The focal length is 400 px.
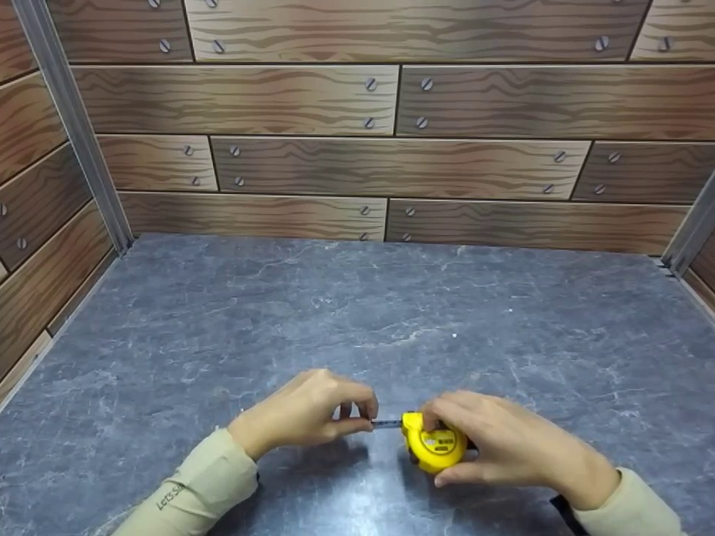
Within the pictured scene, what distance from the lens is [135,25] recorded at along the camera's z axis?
0.634 metres

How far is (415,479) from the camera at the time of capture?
513 millimetres

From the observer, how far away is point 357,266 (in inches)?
32.36

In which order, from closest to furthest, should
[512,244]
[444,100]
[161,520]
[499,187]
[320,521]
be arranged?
[161,520]
[320,521]
[444,100]
[499,187]
[512,244]

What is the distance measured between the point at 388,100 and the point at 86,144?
1.905 ft

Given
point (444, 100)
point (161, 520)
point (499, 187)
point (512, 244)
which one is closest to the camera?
point (161, 520)

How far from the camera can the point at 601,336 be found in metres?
0.708

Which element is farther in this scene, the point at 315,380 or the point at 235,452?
the point at 315,380

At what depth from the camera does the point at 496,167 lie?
31.13 inches

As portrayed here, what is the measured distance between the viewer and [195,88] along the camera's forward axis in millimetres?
697

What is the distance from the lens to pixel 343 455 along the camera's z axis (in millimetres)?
531

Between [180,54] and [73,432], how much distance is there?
24.08 inches

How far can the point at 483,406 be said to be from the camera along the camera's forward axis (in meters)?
0.440

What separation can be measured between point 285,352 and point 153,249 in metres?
0.419

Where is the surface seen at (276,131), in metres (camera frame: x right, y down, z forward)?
(-0.151, -0.257, 0.744)

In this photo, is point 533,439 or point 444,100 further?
point 444,100

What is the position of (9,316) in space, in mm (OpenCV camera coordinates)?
(-568, 81, 617)

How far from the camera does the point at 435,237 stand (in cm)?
89.3

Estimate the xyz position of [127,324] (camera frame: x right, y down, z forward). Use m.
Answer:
(-0.401, 0.099, 0.678)

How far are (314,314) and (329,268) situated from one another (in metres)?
0.129

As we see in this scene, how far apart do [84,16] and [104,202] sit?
1.139 feet

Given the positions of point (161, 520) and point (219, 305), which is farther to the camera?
point (219, 305)

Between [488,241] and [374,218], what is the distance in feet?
0.822
